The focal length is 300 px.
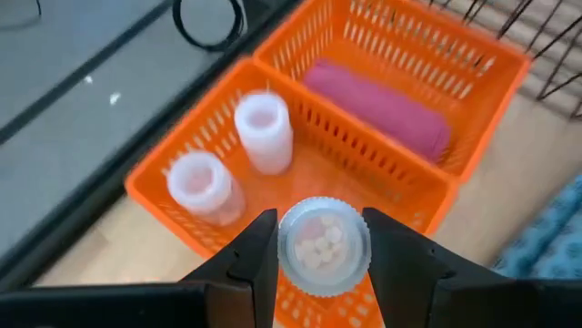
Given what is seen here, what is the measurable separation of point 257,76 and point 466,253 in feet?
0.63

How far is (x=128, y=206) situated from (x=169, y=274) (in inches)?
2.40

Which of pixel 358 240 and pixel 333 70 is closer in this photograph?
pixel 358 240

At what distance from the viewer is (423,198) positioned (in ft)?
0.59

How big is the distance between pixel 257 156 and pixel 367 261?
4.67 inches

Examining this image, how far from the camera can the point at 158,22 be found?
143.0 centimetres

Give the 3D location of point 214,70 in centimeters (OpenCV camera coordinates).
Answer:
(-6.5, -7.9, 24.0)

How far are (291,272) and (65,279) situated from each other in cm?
19.3

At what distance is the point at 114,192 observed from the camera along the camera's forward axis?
21.4 centimetres

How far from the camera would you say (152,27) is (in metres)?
1.42

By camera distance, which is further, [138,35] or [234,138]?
[138,35]

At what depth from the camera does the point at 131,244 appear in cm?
21.0

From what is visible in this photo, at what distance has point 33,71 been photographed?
133.9 centimetres

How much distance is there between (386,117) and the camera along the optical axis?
19.5 centimetres

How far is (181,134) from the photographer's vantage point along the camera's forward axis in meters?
0.18

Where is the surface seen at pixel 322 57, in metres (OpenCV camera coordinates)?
(0.026, -0.098, 0.264)

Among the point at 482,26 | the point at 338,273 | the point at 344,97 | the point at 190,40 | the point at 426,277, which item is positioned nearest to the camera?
the point at 426,277
